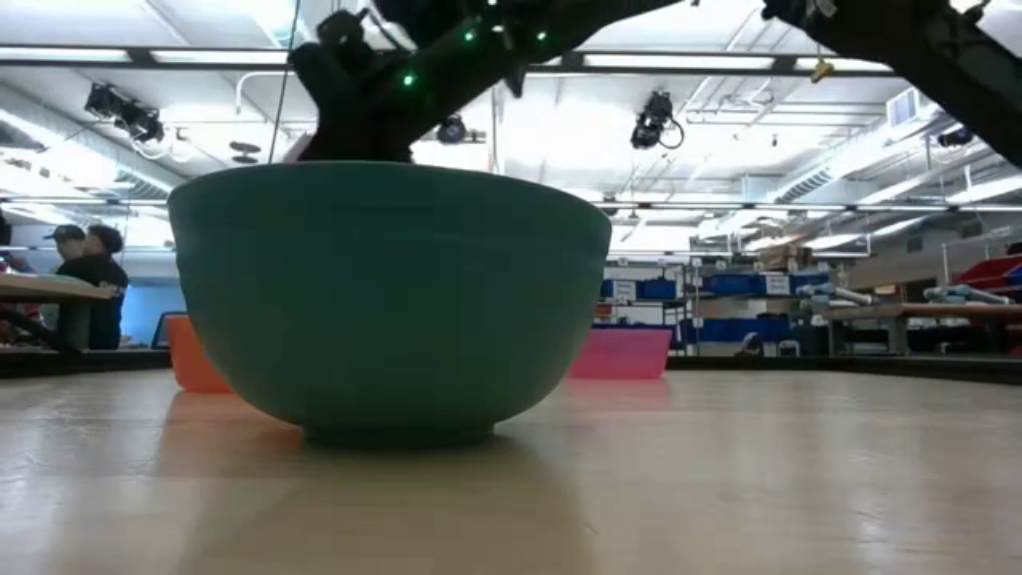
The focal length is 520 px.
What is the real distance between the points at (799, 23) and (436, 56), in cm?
30.9
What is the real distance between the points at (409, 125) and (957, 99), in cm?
41.9
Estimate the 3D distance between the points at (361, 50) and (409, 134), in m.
0.072
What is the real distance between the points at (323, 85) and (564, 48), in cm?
21.4
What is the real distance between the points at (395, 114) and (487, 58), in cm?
8.6
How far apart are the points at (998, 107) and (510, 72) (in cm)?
35.4
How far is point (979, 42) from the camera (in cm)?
37.3
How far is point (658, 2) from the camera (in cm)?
43.2
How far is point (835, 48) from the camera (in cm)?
43.2
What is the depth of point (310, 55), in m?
0.347
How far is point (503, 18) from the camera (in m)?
0.419
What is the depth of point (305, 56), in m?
0.347
